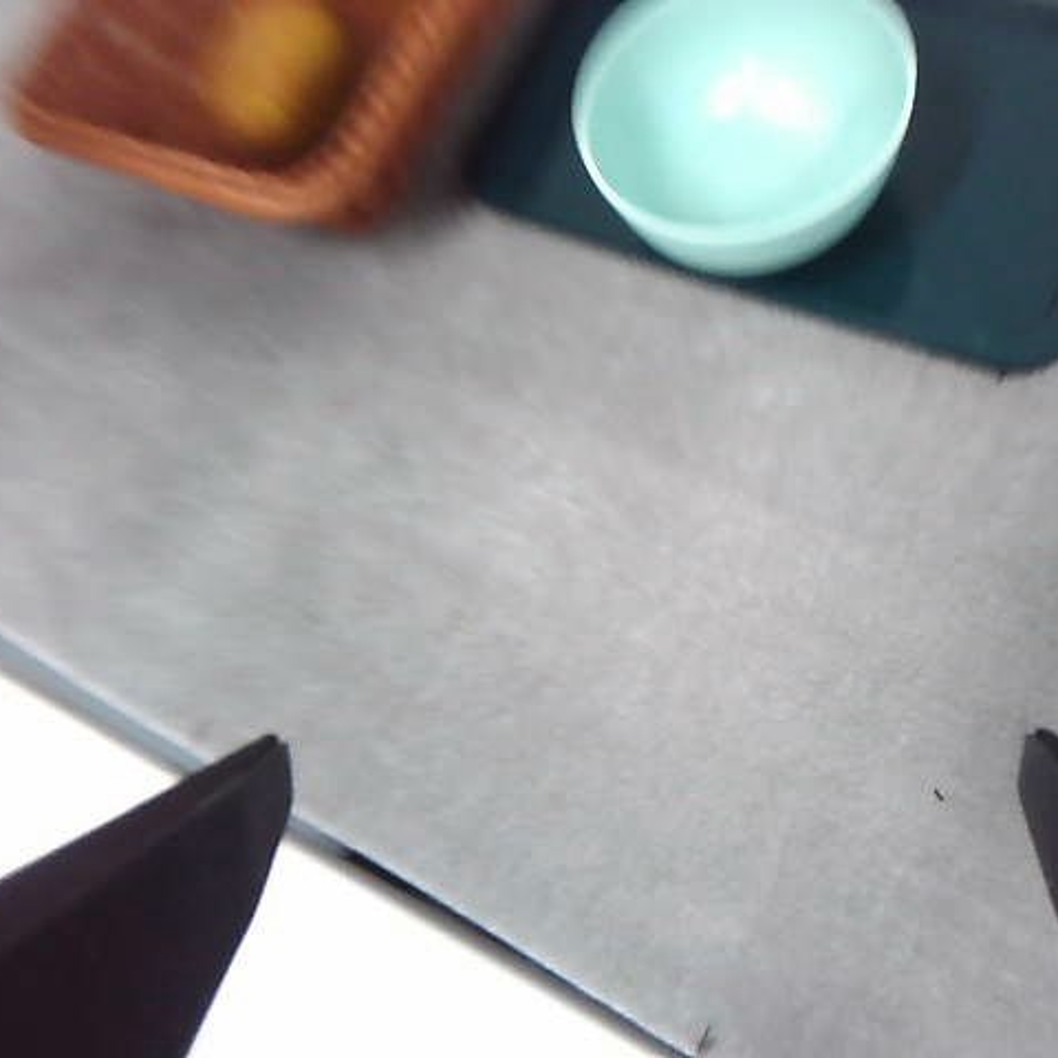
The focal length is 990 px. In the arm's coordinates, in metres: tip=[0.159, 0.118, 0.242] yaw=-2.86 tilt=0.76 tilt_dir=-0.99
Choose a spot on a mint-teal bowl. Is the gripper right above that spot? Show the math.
Mint-teal bowl: pixel (746, 122)
Going straight down, the gripper lands at: (833, 842)
Gap right in the picture ~ -0.018 m
Gap up in the picture ~ 0.276 m
Picture right, in the arm's axes = (cos(yaw), sin(yaw)) = (cos(-2.86), sin(-2.86)) = (-0.961, -0.278)
Picture up, in the arm's axes = (-sin(yaw), cos(yaw)) = (0.278, -0.961)
Move = gap right * picture right + gap up * picture up = -0.018 * (-0.961, -0.278) + 0.276 * (0.278, -0.961) = (0.094, -0.260) m
Target = tip + move = (0.159, 0.118) + (0.094, -0.260) = (0.253, -0.142) m
Distance to move = sqrt(0.094**2 + (-0.260)**2) = 0.276 m
Lined up (within 0.02 m)? 0.276 >= 0.02, so no
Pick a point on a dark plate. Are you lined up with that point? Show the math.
Dark plate: pixel (1034, 199)
Going straight down, the gripper lands at: (833, 842)
Gap right in the picture ~ 0.087 m
Gap up in the picture ~ 0.230 m
Picture right, in the arm's axes = (cos(yaw), sin(yaw)) = (cos(-2.86), sin(-2.86)) = (-0.961, -0.278)
Picture up, in the arm's axes = (-sin(yaw), cos(yaw)) = (0.278, -0.961)
Move = gap right * picture right + gap up * picture up = 0.087 * (-0.961, -0.278) + 0.230 * (0.278, -0.961) = (-0.020, -0.245) m
Target = tip + move = (0.159, 0.118) + (-0.020, -0.245) = (0.139, -0.127) m
Distance to move = sqrt((-0.020)**2 + (-0.245)**2) = 0.246 m
Lined up (within 0.02 m)? 0.246 >= 0.02, so no
